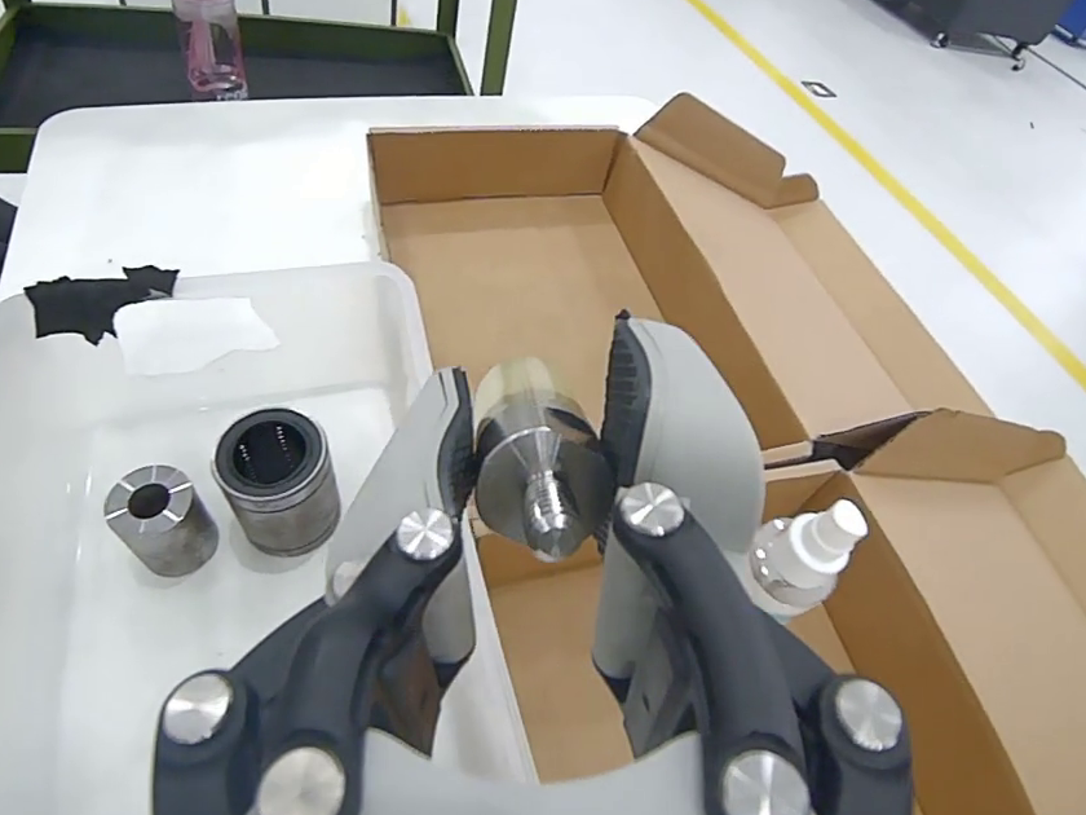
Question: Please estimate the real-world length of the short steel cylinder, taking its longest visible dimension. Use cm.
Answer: 6.1 centimeters

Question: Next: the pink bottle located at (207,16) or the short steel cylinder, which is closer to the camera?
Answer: the short steel cylinder

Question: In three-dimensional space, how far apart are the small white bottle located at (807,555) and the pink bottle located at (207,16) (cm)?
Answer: 90.7 centimeters

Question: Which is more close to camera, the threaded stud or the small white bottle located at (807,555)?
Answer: the threaded stud

